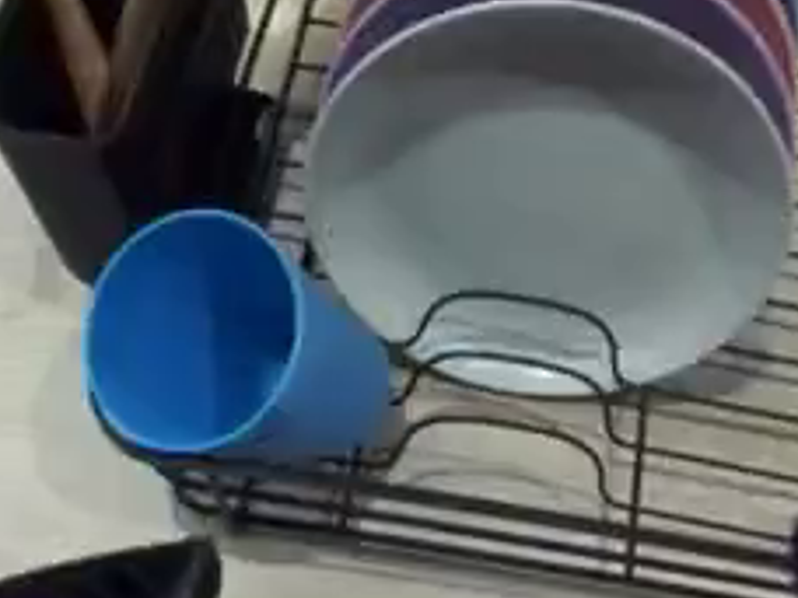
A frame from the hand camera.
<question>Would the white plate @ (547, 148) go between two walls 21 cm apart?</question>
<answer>yes</answer>
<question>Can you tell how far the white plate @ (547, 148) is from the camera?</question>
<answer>45.2 cm</answer>
